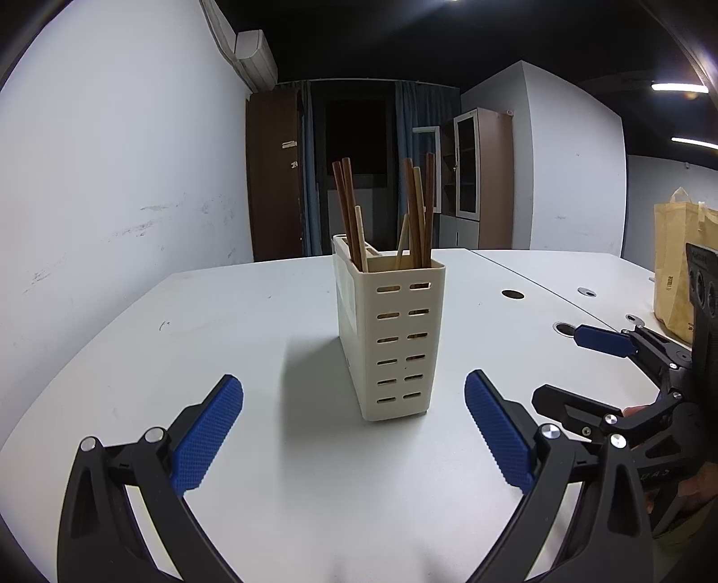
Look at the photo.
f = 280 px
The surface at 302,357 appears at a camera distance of 0.41 meters.
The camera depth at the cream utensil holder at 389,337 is 0.23 meters.
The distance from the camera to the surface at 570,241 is 2.01 meters.
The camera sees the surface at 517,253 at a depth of 0.99 meters.
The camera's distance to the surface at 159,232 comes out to 0.86 meters.
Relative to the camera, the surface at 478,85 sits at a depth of 2.15 meters.
